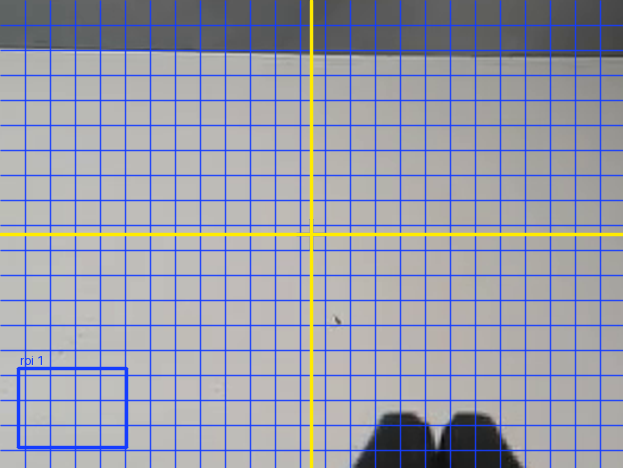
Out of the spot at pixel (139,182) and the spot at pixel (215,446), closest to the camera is the spot at pixel (215,446).
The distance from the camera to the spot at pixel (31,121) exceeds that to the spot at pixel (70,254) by 12 centimeters.
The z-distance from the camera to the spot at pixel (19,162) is 56 centimeters.
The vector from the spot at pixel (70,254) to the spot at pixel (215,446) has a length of 15 centimeters.
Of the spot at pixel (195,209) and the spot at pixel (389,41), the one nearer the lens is the spot at pixel (195,209).
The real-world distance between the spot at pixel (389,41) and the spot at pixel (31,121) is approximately 40 centimeters.
